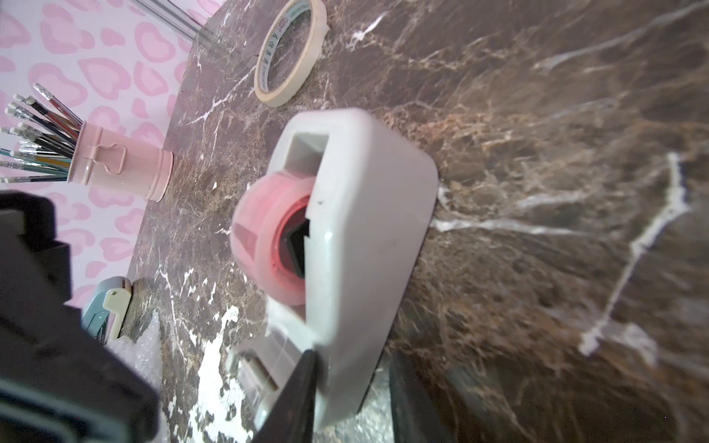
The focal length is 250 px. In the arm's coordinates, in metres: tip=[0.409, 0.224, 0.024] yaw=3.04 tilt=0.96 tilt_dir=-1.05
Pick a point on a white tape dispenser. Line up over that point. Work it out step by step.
White tape dispenser: pixel (364, 229)
Going straight down, the gripper lands at: (353, 363)
Error right in the picture: about 0.020 m
Error up in the picture: about 0.043 m
Picture right, in the arm's axes = (cos(yaw), sin(yaw)) = (cos(3.04), sin(3.04)) = (-0.995, 0.101)
Picture up, in the arm's axes = (-sin(yaw), cos(yaw)) = (-0.101, -0.995)
Move = error right * picture right + error up * picture up = 0.020 * (-0.995, 0.101) + 0.043 * (-0.101, -0.995) = (-0.024, -0.041) m
Goal = tip + move = (0.409, 0.224) + (-0.024, -0.041) = (0.385, 0.183) m
Length of the move = sqrt((-0.024)^2 + (-0.041)^2) = 0.048 m
Lined up to begin with (within 0.02 m)? 0.048 >= 0.02, so no
